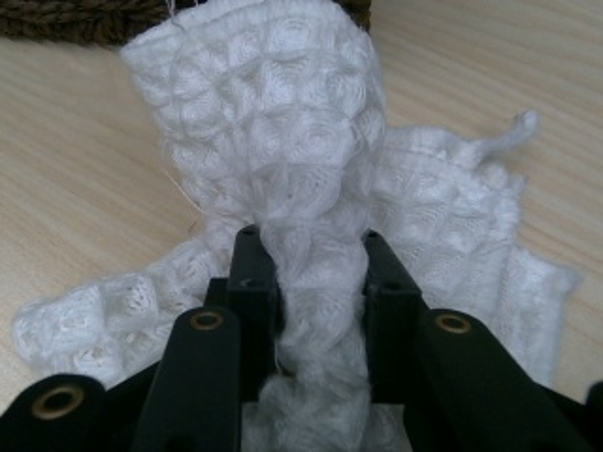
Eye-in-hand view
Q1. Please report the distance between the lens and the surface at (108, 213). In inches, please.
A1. 4.6 inches, roughly.

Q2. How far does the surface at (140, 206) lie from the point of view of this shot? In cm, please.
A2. I'd say 12.0 centimetres.

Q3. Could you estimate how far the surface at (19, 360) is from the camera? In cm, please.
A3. Roughly 9.9 centimetres.

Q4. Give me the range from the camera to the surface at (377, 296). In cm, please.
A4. It's roughly 7.2 centimetres from the lens.

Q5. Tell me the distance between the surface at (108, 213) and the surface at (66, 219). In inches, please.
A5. Around 0.5 inches, point to point.

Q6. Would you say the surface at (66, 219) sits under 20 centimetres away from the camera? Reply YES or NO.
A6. YES

